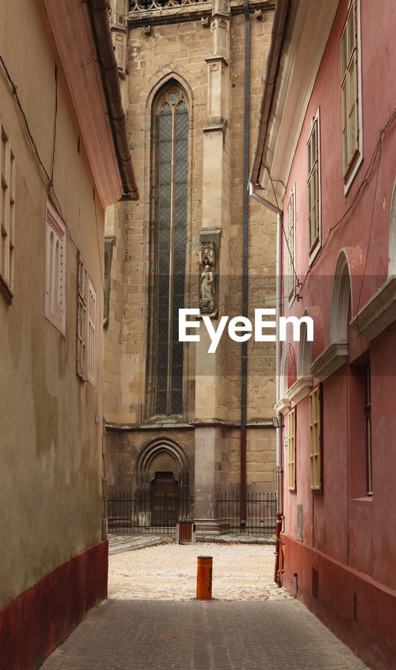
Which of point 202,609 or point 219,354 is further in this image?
point 219,354

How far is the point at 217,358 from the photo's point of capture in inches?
1190

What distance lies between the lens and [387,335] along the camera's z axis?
7870 mm

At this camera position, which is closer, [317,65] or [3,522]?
[3,522]

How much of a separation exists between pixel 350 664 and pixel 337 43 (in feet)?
21.4

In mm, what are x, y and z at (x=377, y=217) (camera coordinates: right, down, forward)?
(1522, -998, 8231)

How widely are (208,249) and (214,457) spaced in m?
6.44

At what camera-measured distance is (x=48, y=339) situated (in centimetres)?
897

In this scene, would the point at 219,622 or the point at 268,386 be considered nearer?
the point at 219,622

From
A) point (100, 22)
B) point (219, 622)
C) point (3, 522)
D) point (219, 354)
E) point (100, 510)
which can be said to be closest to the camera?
point (3, 522)

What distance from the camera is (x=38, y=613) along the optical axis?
788 cm

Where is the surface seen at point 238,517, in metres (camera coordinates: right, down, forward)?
(1.28, 5.70, 30.55)

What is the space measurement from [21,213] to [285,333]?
1029 centimetres

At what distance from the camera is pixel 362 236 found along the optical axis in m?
9.09

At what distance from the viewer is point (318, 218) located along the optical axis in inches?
494

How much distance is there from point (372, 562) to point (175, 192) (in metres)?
26.1

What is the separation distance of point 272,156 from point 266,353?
14.7 meters

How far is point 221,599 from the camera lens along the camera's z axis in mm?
14161

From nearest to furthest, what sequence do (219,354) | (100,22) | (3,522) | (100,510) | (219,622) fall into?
1. (3,522)
2. (100,22)
3. (219,622)
4. (100,510)
5. (219,354)

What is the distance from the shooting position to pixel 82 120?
37.7ft

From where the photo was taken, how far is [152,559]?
71.3ft

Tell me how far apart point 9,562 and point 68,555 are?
3485 mm

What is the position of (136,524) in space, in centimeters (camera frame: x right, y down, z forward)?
(-197, 607, 3141)
